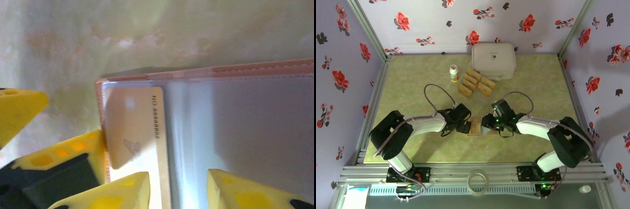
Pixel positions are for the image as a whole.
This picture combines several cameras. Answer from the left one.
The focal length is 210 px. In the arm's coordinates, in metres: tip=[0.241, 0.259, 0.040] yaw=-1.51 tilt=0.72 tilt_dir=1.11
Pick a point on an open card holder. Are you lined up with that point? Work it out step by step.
Open card holder: at (243, 130)
Where the gripper would land if lowered vertically: (204, 162)
Error right in the image ≈ 0.020 m
Error up in the image ≈ 0.021 m
Image right, in the arm's axes = (cos(yaw), sin(yaw)) = (cos(-1.51), sin(-1.51)) = (0.061, -0.998)
Image up, in the arm's axes = (-sin(yaw), cos(yaw)) = (0.998, 0.061)
Move = error right × image right + error up × image up = 0.020 × (0.061, -0.998) + 0.021 × (0.998, 0.061) = (0.022, -0.019) m
Goal = tip + move = (0.241, 0.259) + (0.022, -0.019) = (0.263, 0.240) m
Length of the move = √(0.022² + (-0.019)²) = 0.029 m
Lined up (within 0.02 m)? 0.029 ≥ 0.02, so no
